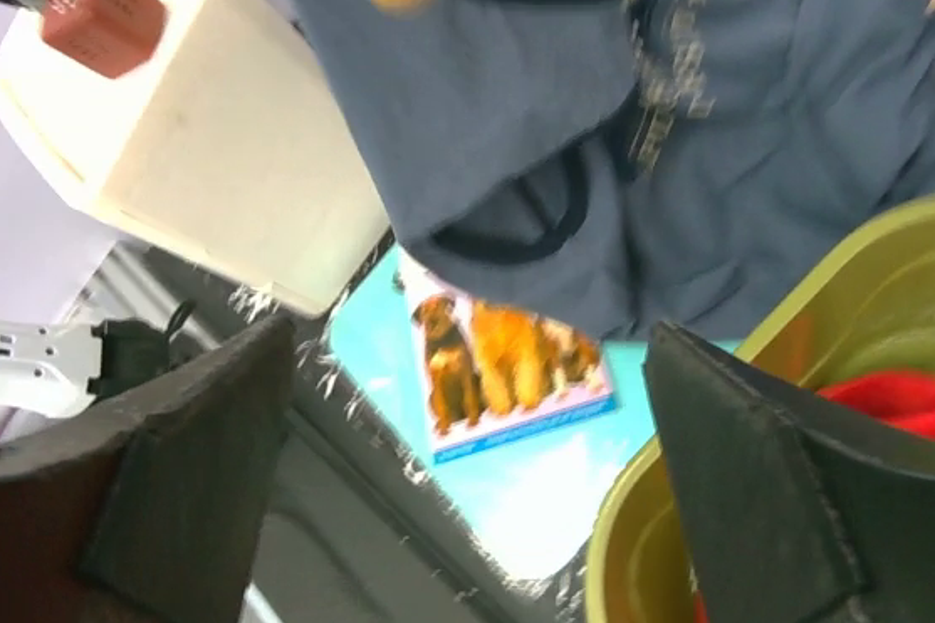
Q: For someone facing the lens head-on, which arm, left or right, could reach the fabric @ (742, 79) without crossing their body?
(A) right
(B) left
A: B
Q: Which half of the photo, right or left, would you crop off to keep the part of the red cloth @ (922, 403)?
(A) left
(B) right
A: A
Q: In a horizontally flipped print of this photo, which half, right or left, should you tell a friend to check for the part of the red cloth @ (922, 403)?
(A) right
(B) left
A: B
